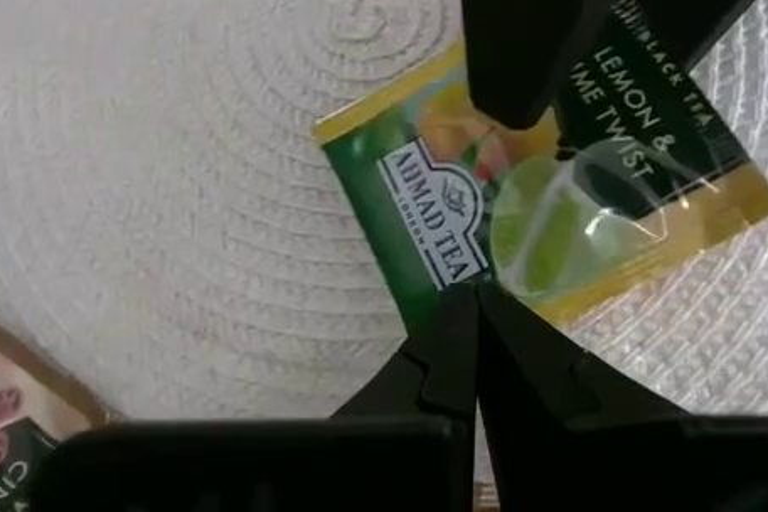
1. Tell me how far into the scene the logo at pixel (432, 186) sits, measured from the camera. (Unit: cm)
10.7 centimeters.
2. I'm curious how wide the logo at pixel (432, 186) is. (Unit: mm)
That'd be about 15 millimeters.
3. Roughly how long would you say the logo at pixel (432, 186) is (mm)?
Somewhere around 29 millimeters.
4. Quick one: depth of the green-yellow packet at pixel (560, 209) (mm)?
The camera is 100 millimeters from the green-yellow packet at pixel (560, 209).
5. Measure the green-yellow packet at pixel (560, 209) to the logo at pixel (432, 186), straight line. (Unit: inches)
Around 1.0 inches, point to point.
